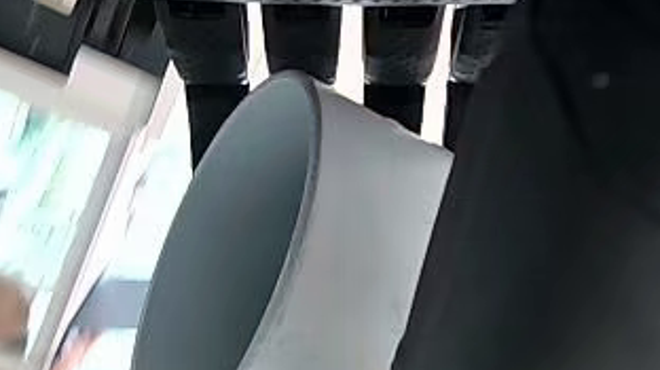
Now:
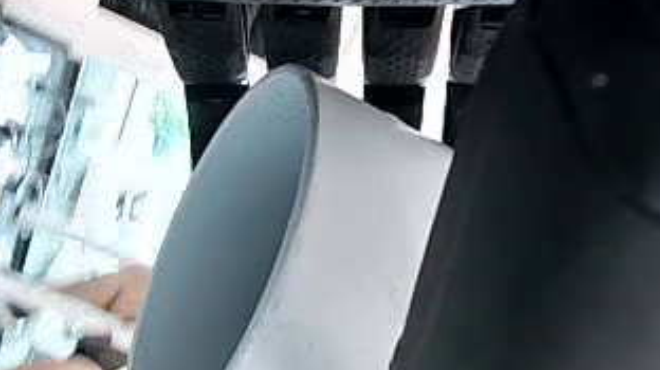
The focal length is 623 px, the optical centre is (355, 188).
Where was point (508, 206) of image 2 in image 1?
on the gripper
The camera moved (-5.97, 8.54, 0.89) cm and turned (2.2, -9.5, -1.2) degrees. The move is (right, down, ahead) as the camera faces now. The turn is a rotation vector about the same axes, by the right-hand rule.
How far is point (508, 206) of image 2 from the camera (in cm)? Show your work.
Match in image 1: it moves with the camera, so can't triangulate
Depth by eye ~ 5.4 cm
